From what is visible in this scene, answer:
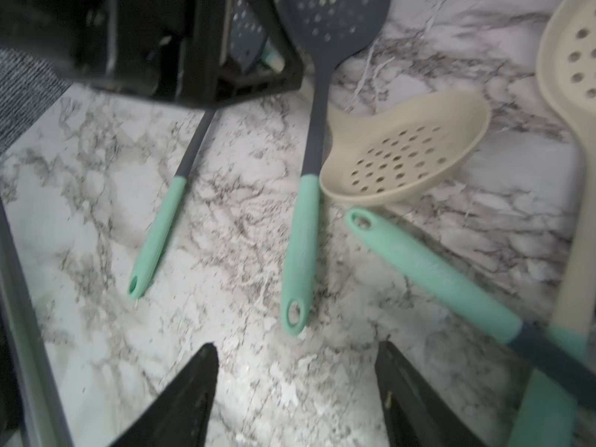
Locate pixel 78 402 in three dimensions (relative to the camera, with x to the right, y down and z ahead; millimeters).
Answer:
(-177, 134, 204)

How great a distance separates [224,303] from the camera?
196 mm

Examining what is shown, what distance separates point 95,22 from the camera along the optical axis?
0.078 meters

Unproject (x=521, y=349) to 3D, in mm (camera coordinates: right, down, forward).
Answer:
(108, 56, 122)

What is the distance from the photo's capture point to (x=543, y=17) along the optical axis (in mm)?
200

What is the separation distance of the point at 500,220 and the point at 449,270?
0.182ft

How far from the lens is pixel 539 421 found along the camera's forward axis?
0.115 m

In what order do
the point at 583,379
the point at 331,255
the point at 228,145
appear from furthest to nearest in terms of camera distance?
the point at 228,145
the point at 331,255
the point at 583,379

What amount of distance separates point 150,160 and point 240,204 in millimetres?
134

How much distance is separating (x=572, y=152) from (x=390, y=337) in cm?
16.2

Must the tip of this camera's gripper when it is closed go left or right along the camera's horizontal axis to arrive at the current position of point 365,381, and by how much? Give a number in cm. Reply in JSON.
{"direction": "right", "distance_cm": 4.0}

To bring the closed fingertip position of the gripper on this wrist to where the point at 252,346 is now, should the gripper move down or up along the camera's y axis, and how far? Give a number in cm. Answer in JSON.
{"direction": "down", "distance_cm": 3.3}

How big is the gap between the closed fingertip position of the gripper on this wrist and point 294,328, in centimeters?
6.3

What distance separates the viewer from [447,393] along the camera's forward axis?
0.142 meters

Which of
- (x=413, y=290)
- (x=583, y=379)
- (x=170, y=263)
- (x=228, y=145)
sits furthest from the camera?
(x=228, y=145)

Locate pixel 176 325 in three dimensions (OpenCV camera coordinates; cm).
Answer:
(-9.7, 7.6, 20.1)

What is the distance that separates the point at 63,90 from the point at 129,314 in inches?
15.98

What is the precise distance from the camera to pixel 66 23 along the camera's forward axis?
0.075 metres

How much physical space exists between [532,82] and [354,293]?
19.9 centimetres

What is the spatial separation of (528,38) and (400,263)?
208 mm

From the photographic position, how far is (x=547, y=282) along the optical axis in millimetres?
144

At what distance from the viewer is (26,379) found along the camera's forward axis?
0.225m

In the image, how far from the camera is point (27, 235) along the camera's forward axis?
0.293m

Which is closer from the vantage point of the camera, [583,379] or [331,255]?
[583,379]

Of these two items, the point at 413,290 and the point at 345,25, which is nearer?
the point at 413,290

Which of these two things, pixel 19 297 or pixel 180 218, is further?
pixel 19 297

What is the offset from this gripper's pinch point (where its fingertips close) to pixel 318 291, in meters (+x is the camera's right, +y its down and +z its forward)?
(0.014, -0.003, 0.082)
